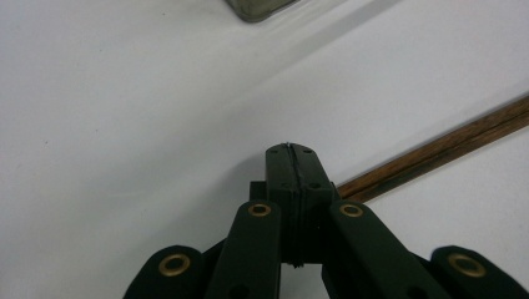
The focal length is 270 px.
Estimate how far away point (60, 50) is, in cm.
14.3
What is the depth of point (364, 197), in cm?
11.4
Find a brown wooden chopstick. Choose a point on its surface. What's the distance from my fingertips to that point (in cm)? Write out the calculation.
Where the fingertips would meet: at (287, 167), depth ≈ 11.4 cm
Brown wooden chopstick: at (502, 121), depth ≈ 12.0 cm
Ahead = object depth - fingertip depth = 12.0 - 11.4 = 0.6 cm
Right of the fingertips ≈ 9.7 cm
Down from the fingertips ≈ -2.0 cm
Straight-line distance = √(ahead² + right² + down²) = √(0.6² + 9.7² + (-2.0)²) = 9.9 cm
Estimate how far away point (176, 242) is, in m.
0.111
